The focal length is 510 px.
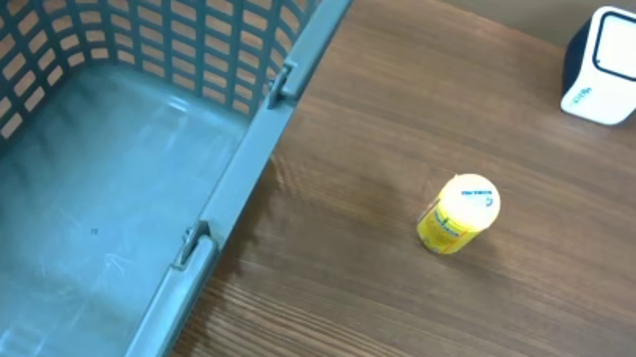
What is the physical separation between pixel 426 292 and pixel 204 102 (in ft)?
1.021

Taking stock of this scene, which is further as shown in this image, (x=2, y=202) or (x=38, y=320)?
(x=2, y=202)

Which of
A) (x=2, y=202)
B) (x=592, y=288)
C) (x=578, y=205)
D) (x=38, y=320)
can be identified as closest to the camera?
(x=38, y=320)

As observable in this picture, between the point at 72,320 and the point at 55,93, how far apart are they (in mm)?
237

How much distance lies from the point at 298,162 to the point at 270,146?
0.318 metres

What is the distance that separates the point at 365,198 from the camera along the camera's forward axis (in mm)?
575

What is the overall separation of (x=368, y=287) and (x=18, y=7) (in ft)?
1.359

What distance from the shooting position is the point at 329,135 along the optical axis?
23.91 inches

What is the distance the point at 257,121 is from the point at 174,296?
10.2 centimetres

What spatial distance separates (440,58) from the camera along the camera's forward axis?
69.9 centimetres

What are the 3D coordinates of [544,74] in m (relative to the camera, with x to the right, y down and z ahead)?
(0.315, -0.144, 0.718)

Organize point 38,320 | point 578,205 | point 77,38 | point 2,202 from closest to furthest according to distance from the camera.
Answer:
point 38,320 < point 2,202 < point 77,38 < point 578,205

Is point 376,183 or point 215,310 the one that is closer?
point 215,310

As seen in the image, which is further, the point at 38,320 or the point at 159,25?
the point at 159,25

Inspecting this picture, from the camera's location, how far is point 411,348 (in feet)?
1.643

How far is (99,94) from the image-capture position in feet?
1.769

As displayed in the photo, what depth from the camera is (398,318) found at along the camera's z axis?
0.513m

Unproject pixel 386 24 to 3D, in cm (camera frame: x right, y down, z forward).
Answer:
(9.3, -21.1, 71.3)

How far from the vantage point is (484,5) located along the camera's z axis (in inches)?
29.84

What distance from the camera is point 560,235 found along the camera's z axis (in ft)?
1.952

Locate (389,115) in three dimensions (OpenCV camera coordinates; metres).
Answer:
(0.088, -0.077, 0.637)

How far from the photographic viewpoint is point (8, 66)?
0.459m

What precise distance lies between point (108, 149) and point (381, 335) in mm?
333
